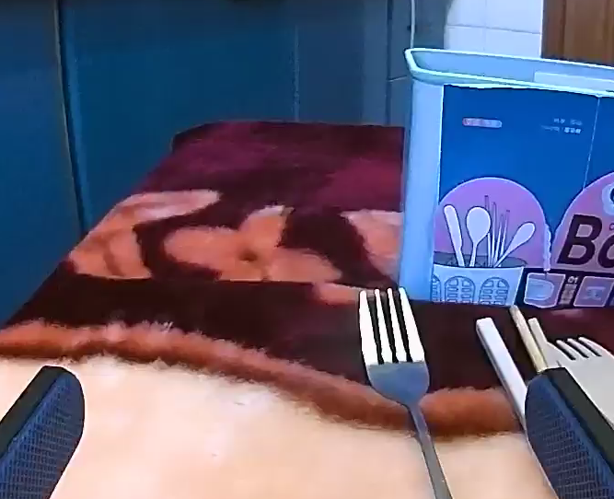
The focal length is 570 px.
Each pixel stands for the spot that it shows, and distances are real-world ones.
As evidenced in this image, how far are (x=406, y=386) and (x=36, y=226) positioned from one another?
550 mm

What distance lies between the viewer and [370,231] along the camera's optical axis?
0.339 meters

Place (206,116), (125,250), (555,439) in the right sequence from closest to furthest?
1. (555,439)
2. (125,250)
3. (206,116)

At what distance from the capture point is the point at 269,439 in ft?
0.608

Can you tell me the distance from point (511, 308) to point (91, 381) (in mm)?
185

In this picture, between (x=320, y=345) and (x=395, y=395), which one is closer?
(x=395, y=395)

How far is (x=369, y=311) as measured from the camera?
0.235m

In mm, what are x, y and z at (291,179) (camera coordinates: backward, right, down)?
(-423, -12, -52)

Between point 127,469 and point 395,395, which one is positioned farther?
point 395,395

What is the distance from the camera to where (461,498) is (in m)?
0.159

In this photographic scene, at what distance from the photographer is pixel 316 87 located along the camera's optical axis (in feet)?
3.418

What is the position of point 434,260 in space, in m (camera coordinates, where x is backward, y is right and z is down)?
(-0.258, 0.058, 0.005)

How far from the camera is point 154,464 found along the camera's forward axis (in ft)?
0.571

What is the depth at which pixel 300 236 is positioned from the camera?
1.108 ft

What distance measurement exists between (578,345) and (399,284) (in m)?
0.097

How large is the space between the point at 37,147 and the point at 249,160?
11.59 inches

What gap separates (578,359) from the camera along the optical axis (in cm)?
20.6

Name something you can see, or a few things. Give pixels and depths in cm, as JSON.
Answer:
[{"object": "plush blanket", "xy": [231, 486], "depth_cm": 16.7}, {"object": "steel fork", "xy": [438, 495], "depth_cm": 15.8}]
